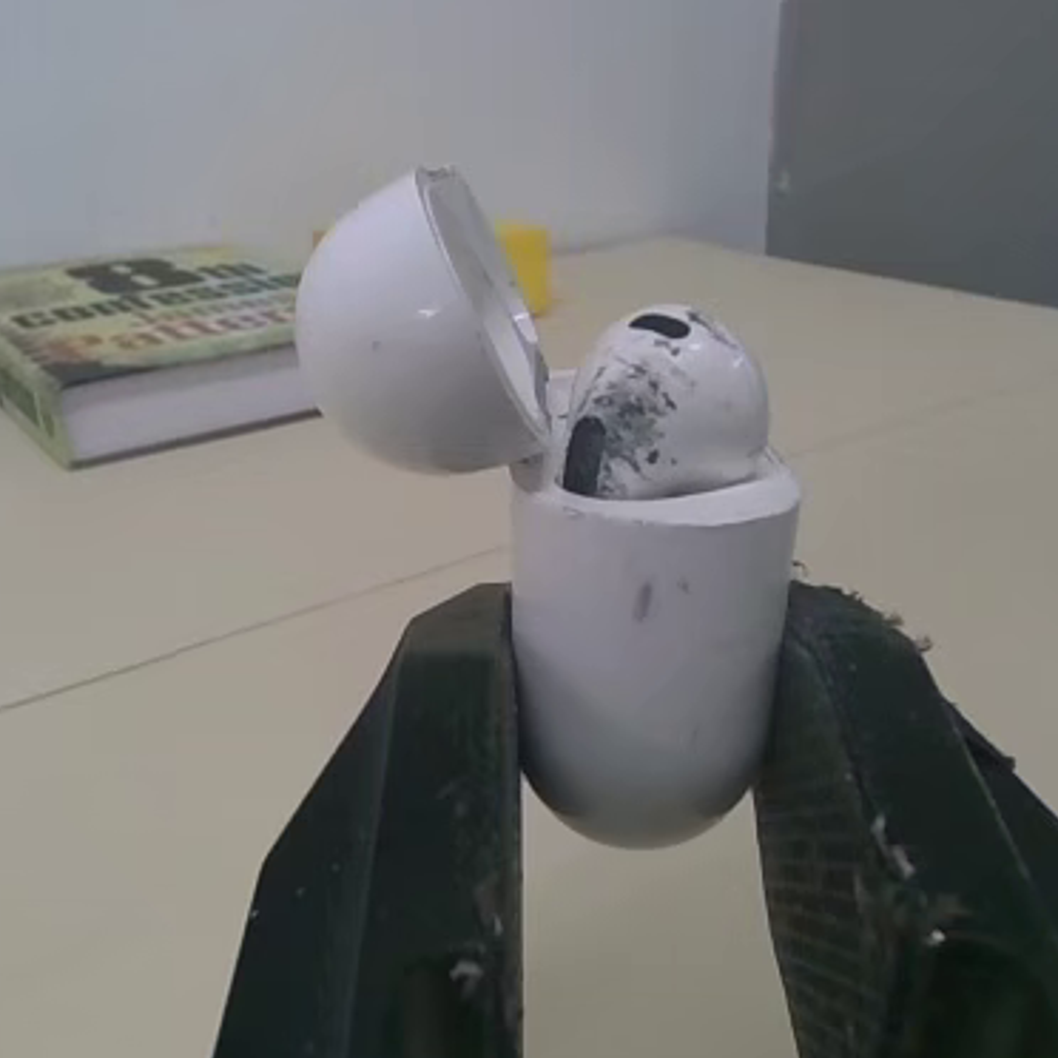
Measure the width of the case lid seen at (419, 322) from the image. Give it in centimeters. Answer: Maybe 1.6 centimeters.
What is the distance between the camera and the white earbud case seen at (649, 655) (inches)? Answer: Roughly 3.0 inches.
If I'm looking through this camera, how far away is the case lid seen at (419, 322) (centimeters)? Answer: 7.1 centimeters, roughly.
